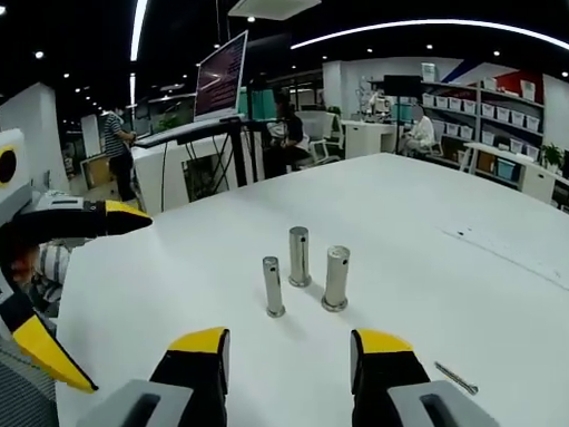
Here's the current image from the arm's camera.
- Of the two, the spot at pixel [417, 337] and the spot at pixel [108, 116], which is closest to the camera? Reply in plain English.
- The nearer to the camera, of the spot at pixel [417, 337] and the spot at pixel [108, 116], is the spot at pixel [417, 337].
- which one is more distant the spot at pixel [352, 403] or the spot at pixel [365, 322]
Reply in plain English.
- Comparing how far the spot at pixel [352, 403] and the spot at pixel [365, 322] are from the camera, the farther is the spot at pixel [365, 322].
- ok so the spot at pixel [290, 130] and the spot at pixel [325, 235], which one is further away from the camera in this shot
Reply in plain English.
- Of the spot at pixel [290, 130] and the spot at pixel [325, 235], the more remote from the camera is the spot at pixel [290, 130].
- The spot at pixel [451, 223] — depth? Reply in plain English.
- Along the camera's viewing axis, the spot at pixel [451, 223] is 35.8 cm out.
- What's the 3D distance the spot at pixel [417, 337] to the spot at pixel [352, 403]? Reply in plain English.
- The straight-line distance between the spot at pixel [417, 337] and the spot at pixel [352, 403] is 8.8 cm.
